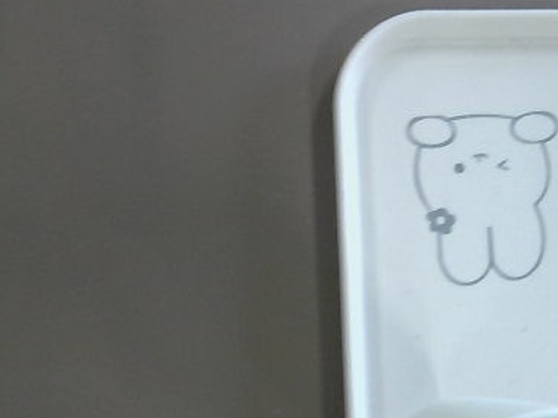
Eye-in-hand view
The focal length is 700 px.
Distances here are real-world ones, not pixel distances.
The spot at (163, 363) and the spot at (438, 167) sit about 12.0 centimeters from each other.
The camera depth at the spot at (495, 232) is 25.7 centimeters.
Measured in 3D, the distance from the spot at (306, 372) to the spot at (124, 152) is 9.9 centimeters.
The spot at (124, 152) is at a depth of 24.6 centimeters.
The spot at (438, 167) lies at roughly 25.7 centimeters from the camera.
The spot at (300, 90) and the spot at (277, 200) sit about 4.1 centimeters from each other.
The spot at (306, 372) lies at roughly 24.7 centimeters from the camera.
